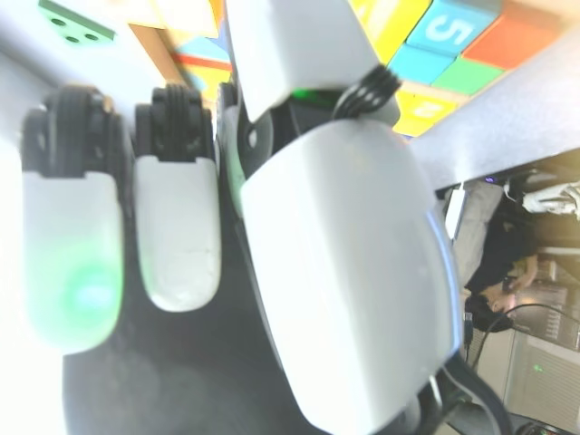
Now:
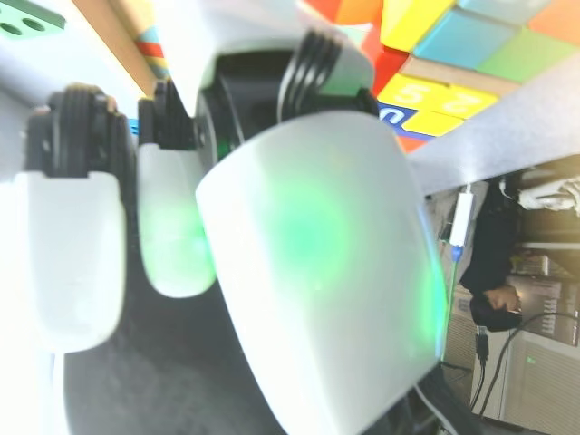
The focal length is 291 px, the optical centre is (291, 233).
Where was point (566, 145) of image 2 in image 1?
[542, 147]
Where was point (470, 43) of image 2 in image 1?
[422, 66]
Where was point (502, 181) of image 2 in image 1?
[506, 184]
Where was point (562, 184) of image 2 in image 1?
[564, 188]
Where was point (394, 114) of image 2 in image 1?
hidden
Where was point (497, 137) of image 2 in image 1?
[478, 138]
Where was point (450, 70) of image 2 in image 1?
[413, 84]
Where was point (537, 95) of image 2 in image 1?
[503, 103]
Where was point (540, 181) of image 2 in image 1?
[544, 185]
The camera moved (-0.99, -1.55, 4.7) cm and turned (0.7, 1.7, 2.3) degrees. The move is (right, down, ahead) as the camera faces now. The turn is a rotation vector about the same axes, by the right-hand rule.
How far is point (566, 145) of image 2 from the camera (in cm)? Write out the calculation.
Match in image 1: (542, 147)
Lens distortion: too large to triangulate
Depth by eye ≈ 28.8 cm
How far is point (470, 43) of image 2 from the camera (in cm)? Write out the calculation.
Match in image 1: (422, 66)
Lens distortion: too large to triangulate
Depth by eye ≈ 11.7 cm
